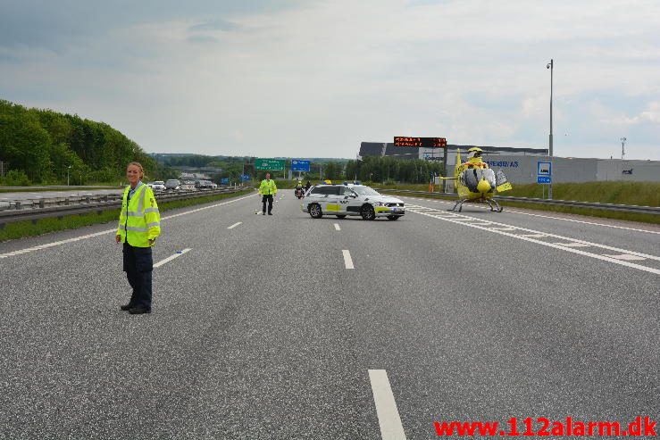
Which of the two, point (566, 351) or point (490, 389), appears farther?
point (566, 351)

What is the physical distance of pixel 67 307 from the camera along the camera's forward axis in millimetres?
7332

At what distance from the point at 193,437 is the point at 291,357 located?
1.76m

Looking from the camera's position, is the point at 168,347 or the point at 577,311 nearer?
the point at 168,347

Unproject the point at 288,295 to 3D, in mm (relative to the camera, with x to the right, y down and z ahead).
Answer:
(-520, 961, 8227)

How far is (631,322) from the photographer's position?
6.80m

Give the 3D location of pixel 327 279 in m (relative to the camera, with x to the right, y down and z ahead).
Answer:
(-0.04, 0.89, 9.61)

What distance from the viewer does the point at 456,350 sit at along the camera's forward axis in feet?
18.4

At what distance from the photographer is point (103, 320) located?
670 centimetres

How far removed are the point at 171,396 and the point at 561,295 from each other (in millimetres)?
5726

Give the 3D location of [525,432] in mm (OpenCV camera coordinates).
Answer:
(1145, 1245, 3805)

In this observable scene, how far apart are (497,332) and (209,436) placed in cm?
350

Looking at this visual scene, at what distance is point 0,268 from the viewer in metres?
10.5

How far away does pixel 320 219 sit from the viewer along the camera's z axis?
979 inches

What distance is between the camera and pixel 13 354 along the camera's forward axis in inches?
211

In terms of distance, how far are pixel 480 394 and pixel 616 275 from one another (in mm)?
6860

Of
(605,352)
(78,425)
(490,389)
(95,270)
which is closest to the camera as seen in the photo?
(78,425)

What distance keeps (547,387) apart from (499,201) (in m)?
37.6

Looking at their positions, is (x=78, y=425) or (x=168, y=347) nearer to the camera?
(x=78, y=425)

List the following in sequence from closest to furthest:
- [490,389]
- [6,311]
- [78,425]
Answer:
[78,425] < [490,389] < [6,311]

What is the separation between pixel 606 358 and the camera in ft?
17.7

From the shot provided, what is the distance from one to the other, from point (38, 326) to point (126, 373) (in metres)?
2.03

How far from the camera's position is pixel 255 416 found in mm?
4000
